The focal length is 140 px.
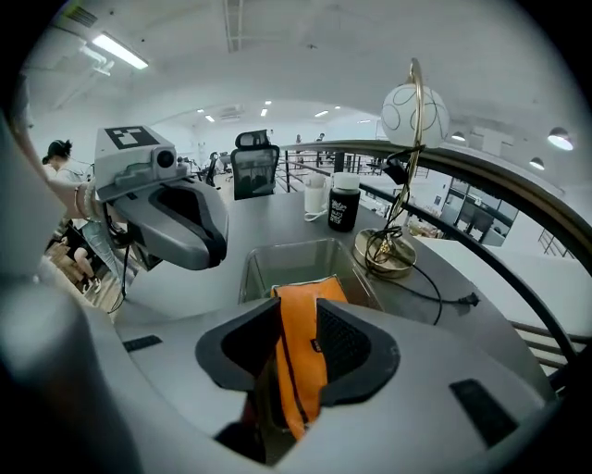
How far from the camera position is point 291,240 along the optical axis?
36.5 cm

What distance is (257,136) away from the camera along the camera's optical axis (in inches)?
43.13

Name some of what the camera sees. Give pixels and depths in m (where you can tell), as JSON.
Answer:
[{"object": "holder", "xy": [277, 255], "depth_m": 0.198}, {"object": "orange tissue pack", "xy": [302, 356]}]

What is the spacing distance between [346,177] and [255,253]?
0.920 ft

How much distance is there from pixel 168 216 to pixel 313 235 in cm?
33.0

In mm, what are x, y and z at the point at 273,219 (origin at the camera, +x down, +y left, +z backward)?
(-48, 82, -460)

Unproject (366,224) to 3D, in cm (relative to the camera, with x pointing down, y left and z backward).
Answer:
(-3.1, -21.6, -41.4)

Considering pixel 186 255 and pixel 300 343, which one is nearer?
pixel 186 255

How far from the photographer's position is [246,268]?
0.540 ft

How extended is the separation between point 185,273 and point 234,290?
0.470 ft

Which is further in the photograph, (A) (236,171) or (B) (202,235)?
(A) (236,171)

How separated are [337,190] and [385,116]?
19.8 cm

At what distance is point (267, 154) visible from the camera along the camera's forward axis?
3.712 ft

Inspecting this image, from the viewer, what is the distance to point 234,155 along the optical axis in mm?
1188

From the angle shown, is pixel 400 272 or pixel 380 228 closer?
pixel 400 272

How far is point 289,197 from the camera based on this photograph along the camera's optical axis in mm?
638

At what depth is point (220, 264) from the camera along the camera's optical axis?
294 millimetres

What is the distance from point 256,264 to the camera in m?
0.191
